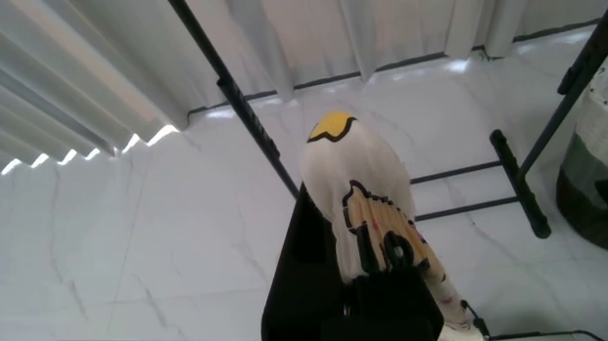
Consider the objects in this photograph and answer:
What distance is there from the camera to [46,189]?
1.645m

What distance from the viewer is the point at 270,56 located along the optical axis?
136.2 cm

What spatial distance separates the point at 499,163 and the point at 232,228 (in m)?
1.027

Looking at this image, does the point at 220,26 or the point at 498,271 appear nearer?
the point at 498,271

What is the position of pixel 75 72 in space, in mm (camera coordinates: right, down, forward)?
(-923, -396, 1277)

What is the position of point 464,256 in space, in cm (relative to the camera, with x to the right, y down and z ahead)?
(51.8, 27.8, 101.7)

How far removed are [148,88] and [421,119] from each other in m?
1.180

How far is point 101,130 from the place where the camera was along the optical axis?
1.530 m

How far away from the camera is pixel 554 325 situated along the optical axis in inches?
34.58

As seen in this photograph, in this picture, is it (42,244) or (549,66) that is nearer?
(549,66)

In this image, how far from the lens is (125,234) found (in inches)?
54.46

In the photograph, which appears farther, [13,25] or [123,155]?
[123,155]

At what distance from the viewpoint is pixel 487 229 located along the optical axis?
103.8cm

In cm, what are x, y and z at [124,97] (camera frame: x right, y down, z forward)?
(-80.5, -33.0, 142.4)

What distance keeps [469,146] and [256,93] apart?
0.977 m

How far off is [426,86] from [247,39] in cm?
78.5

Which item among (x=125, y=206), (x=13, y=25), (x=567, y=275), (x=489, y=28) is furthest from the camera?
(x=125, y=206)

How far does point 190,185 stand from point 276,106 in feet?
1.779

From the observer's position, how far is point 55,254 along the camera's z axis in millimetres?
1422

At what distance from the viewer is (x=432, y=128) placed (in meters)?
1.275

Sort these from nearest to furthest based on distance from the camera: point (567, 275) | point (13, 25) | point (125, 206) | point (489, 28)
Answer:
point (567, 275) < point (13, 25) < point (489, 28) < point (125, 206)

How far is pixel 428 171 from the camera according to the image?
1.188 m

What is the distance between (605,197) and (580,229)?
0.891ft
